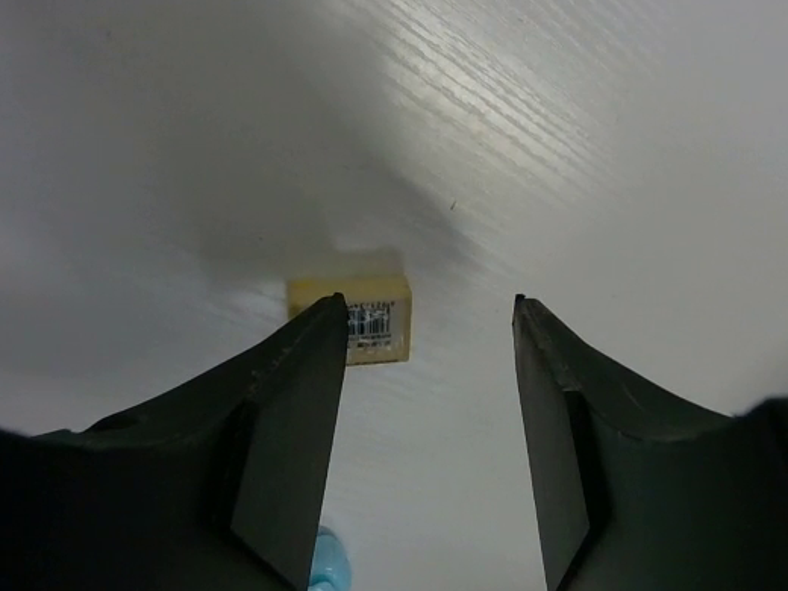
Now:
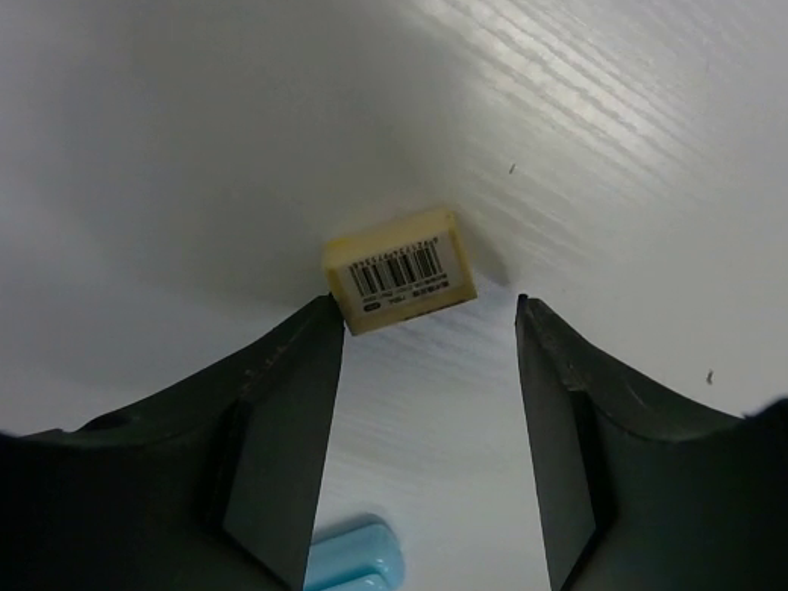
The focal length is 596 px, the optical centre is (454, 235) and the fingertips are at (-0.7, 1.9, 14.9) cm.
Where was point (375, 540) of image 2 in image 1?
[324, 550]
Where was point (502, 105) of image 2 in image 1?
[445, 151]
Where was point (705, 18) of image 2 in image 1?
[616, 80]
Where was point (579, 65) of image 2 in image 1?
[511, 117]
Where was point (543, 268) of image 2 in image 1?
[478, 293]
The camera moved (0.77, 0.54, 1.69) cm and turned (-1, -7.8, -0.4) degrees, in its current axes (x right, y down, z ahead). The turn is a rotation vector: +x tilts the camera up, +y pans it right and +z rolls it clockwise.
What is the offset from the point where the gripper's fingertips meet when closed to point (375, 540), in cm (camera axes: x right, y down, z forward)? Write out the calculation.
Match in image 1: (324, 550)
Lens distortion: small
Corrected for the turn = (324, 550) rotated by (1, 7.8, 0.4) degrees = (406, 530)
Parallax in x = 406 − 375 = 31 px
Pixels from centre = 406 − 454 = -48 px
Depth = (focal length × move right − pixels from centre × move ahead) / parallax = (596 × 0.77 − (-48) × 1.69) / 31 = (458.92 − (-81.12)) / 31 = 540.04 / 31 = 17.4 cm
Right of the camera = (x − centre x) × depth / focal length = (375 − 454) × 17.4 / 596 = -2.3 cm
Down from the camera = (y − centre y) × depth / focal length = (540 − 235) × 17.4 / 596 = 8.9 cm
Offset = (right, down, depth) − fingertips = (-2.3, 8.9, 17.4) − (-0.7, 1.9, 14.9) = (-1.6, 7.0, 2.5) cm
Between the fingers? no
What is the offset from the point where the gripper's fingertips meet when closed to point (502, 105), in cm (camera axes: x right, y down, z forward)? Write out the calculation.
Match in image 1: (445, 151)
Lens distortion: small
Corrected for the turn = (445, 151) rotated by (1, 7.8, 0.4) degrees = (527, 140)
Parallax in y = 140 − 105 = 35 px
Pixels from centre = 140 − 235 = -95 px
Depth = (focal length × move down − pixels from centre × move ahead) / parallax = (596 × 0.54 − (-95) × 1.69) / 35 = (321.84 − (-160.55)) / 35 = 482.39 / 35 = 13.8 cm
Right of the camera = (x − centre x) × depth / focal length = (502 − 454) × 13.8 / 596 = 1.1 cm
Down from the camera = (y − centre y) × depth / focal length = (105 − 235) × 13.8 / 596 = -3.0 cm
Offset = (right, down, depth) − fingertips = (1.1, -3.0, 13.8) − (-0.7, 1.9, 14.9) = (1.8, -4.9, -1.1) cm
Between the fingers? no
